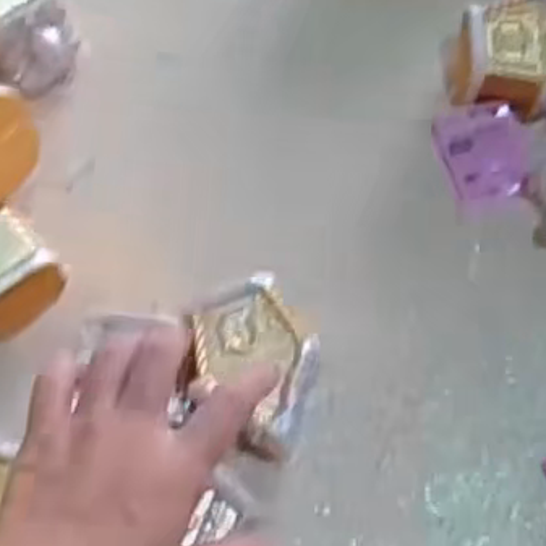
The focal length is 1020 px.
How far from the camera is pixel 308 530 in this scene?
52.0cm

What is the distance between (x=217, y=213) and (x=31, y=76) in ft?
0.436

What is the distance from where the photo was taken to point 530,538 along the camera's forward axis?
1.702 feet

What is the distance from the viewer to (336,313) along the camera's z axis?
1.789 feet

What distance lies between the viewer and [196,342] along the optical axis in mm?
510

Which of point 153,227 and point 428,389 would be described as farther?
point 153,227

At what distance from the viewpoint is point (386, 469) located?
530mm

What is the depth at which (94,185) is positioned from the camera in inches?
23.60

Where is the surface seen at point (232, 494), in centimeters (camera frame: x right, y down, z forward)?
(-1.8, 10.2, 48.7)

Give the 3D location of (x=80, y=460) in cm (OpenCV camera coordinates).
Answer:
(-7.5, 7.3, 41.6)

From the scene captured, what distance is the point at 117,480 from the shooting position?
1.329ft

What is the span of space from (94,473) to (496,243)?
0.871ft

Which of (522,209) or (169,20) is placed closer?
(522,209)

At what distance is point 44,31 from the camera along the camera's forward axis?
0.571 metres

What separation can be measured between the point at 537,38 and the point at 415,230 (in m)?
0.129

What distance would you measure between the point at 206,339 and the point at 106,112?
0.175m

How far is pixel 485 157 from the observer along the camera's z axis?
23.00 inches

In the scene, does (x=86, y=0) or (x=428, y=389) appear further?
(x=86, y=0)

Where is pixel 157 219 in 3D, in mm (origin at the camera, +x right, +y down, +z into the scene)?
(-67, -32, 606)

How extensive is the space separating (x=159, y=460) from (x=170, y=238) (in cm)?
21.4

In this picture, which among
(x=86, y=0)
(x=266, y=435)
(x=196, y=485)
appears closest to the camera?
(x=196, y=485)

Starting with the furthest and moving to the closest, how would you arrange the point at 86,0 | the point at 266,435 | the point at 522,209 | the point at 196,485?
the point at 86,0 > the point at 522,209 > the point at 266,435 > the point at 196,485
